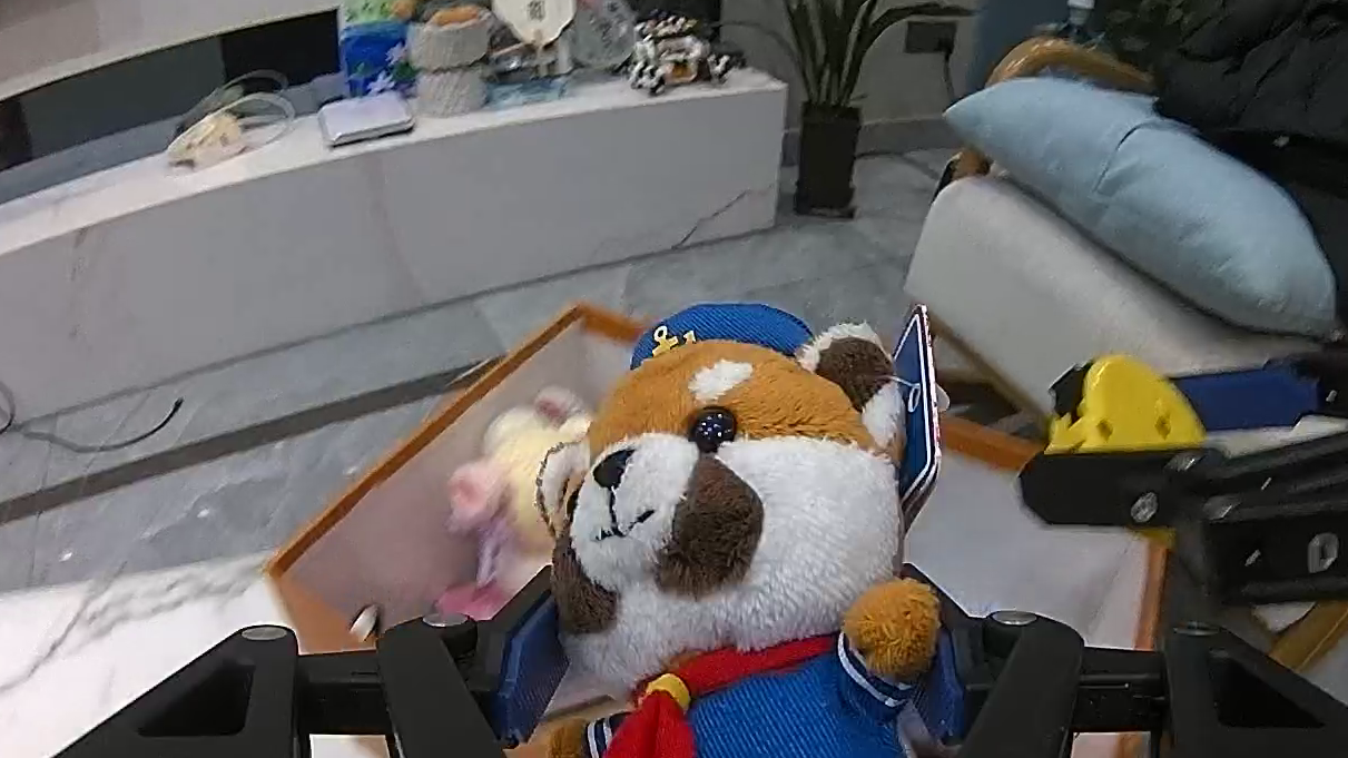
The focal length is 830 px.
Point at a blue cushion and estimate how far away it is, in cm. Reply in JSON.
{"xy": [1119, 170], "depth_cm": 67.9}
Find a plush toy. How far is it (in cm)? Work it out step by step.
Position in the image: (722, 512)
Opposite edges: (553, 564), (899, 554)
Span in the image = sqrt((899 - 553)**2 + (564 - 554)**2) = 346 px
Physical span ~ 5.3 cm
Depth = focal length * physical span / span in the image = 830 * 5.3 / 346 = 12.7 cm
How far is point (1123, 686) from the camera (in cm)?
8.7
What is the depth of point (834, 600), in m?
0.12
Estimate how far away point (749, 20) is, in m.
1.68
